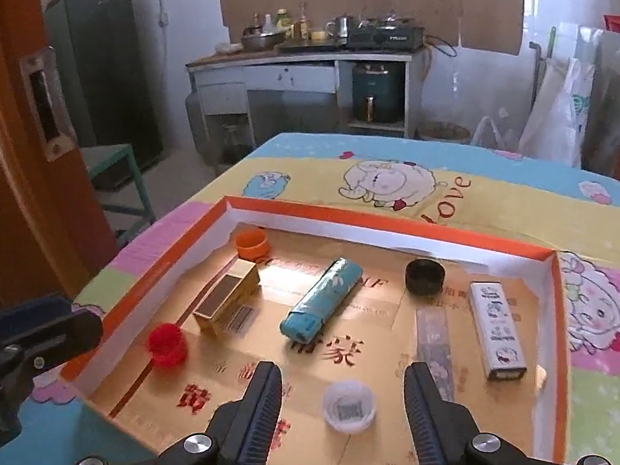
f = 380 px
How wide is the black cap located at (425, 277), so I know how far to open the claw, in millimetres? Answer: About 29mm
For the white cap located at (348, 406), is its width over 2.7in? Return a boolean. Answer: False
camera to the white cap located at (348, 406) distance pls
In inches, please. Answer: About 8in
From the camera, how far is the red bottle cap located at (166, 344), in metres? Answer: About 0.23m
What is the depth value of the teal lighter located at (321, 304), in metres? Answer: About 0.25m
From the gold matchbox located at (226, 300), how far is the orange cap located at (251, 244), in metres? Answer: About 0.09m
